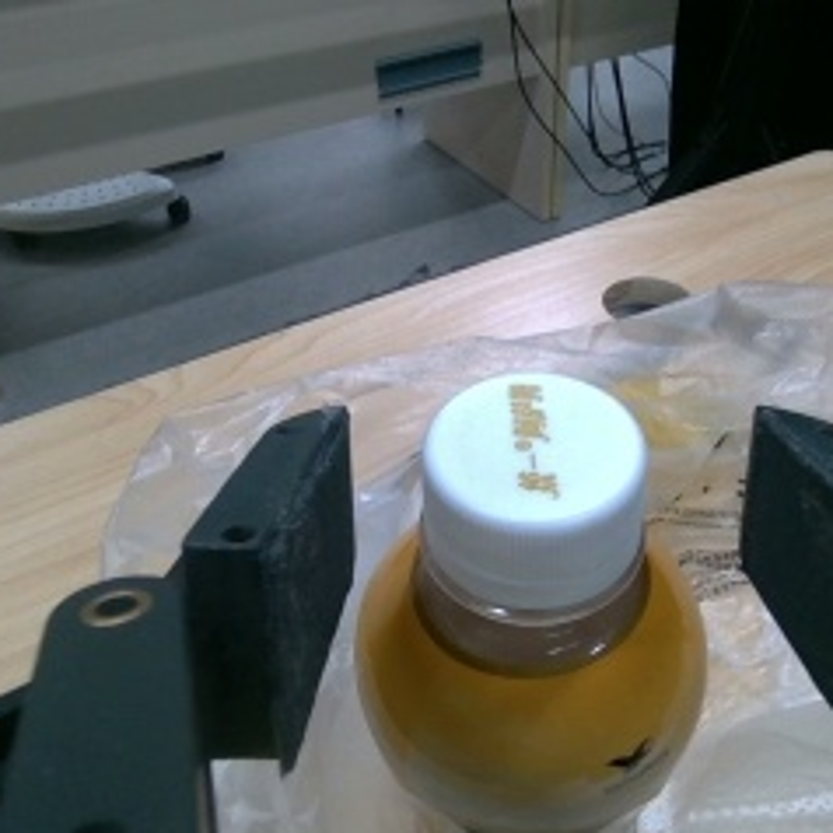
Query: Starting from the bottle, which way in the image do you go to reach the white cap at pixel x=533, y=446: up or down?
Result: Up
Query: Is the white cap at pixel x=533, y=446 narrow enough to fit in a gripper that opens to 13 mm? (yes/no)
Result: No
